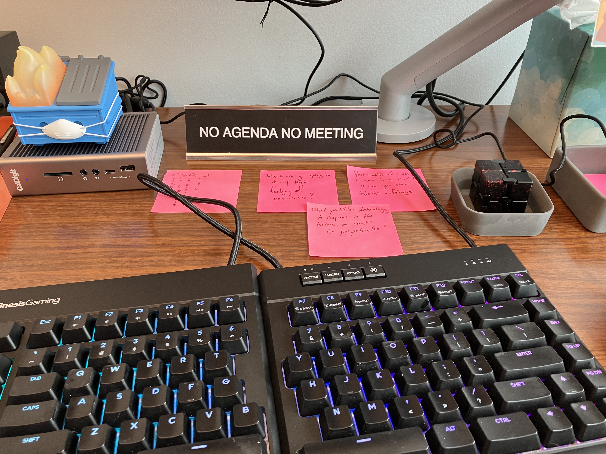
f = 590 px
distance from camera to the keyboard keycap at (526, 364)? Round it. Write numbers in words.
thirty-two centimetres

From where this photo was taken, how far away is the pink sticky note at (352, 231)? Round it. Write numbers in words.
forty-five centimetres

How far off is point (110, 180) from whoever took this picture? Round it. Write numbers in words.
forty-nine centimetres

Tell me by how much point (85, 133) is farther from the camera than the arrow key at (553, 427). Round it. Write numbers in words.
nineteen centimetres

distance from the keyboard keycap at (526, 364) to the pink sticky note at (352, 231)? Round it. Write numbers in words.
seventeen centimetres

What depth does the camera see point (268, 130) at? Round it. Write numbers in words.
fifty-four centimetres

what is distance of point (211, 5) to the camera
Round it. Write numbers in words.
sixty centimetres

